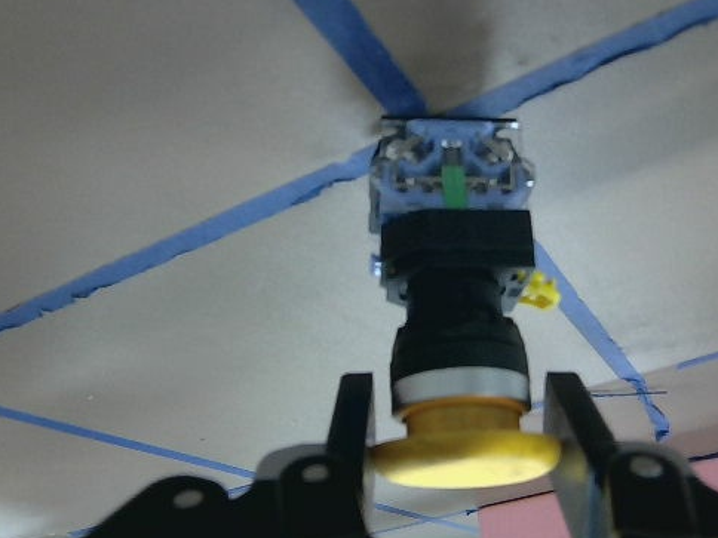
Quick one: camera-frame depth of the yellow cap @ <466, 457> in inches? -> 5.1
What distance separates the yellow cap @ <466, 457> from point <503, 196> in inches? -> 2.4
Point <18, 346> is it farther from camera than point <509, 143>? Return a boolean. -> true
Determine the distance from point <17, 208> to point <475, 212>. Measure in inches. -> 4.6
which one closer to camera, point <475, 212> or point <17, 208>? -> point <475, 212>
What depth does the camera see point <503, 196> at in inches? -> 6.1
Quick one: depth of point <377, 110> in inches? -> 6.3
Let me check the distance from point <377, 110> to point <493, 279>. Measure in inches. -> 1.9
